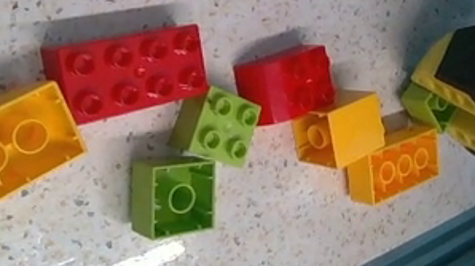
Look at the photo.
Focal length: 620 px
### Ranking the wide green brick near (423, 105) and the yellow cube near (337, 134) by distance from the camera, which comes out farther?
The wide green brick

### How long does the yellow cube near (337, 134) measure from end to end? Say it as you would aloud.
Fifty-two millimetres

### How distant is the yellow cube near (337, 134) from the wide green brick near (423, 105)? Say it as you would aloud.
Eighty-seven millimetres

